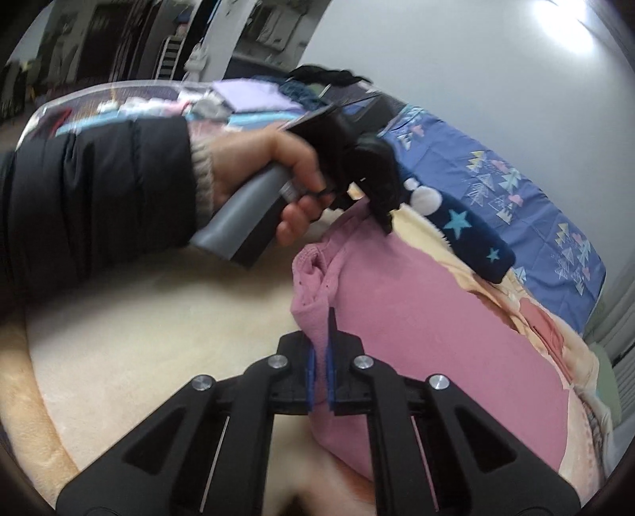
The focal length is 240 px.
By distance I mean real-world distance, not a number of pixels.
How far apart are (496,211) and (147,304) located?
1.170m

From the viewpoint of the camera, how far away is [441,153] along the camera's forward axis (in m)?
0.963

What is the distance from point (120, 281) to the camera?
124mm

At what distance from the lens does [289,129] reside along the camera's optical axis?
0.141 m

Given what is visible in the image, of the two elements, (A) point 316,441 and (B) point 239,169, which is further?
(B) point 239,169

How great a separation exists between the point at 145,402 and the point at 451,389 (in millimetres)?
139

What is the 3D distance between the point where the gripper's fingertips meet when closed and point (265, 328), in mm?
41

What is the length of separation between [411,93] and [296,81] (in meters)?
0.698

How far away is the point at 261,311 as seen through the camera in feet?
0.513

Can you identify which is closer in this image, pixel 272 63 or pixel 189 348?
pixel 189 348

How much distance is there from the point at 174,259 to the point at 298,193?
10.3cm

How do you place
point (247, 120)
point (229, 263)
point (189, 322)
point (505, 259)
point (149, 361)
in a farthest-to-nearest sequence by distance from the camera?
point (247, 120) > point (505, 259) > point (229, 263) > point (189, 322) > point (149, 361)

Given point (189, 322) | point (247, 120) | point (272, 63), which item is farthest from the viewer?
point (272, 63)

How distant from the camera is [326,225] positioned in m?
0.267

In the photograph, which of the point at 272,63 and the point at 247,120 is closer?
the point at 247,120

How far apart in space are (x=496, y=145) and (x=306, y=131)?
125.8cm

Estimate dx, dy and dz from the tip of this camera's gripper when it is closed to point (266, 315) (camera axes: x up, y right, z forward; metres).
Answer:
(-0.006, -0.036, 0.026)

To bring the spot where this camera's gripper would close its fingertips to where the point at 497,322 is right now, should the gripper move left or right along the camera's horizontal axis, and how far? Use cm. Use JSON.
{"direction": "right", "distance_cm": 24.0}

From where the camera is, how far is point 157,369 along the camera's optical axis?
3.93 inches

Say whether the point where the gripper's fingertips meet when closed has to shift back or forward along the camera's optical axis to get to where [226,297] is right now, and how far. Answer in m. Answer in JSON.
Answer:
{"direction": "forward", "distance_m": 0.024}

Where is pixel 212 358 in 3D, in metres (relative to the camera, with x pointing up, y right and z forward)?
(-0.060, -0.059, 0.118)

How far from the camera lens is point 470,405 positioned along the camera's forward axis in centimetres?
5.2

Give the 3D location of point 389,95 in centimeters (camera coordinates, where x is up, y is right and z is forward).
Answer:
(84.7, 38.4, 108.1)

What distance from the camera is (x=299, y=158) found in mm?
140

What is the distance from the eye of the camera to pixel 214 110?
515 millimetres

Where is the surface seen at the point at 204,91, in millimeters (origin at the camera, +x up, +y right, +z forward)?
(541, -385, 622)
